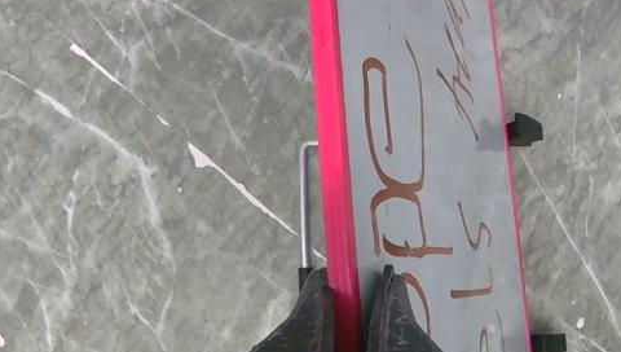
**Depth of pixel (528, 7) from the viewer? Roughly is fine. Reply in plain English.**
43cm or so.

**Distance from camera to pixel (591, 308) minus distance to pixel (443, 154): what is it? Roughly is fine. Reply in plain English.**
16cm behind.

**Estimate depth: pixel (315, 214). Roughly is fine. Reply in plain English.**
It's about 40cm away.

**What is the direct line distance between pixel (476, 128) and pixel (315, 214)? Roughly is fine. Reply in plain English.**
Just about 15cm.

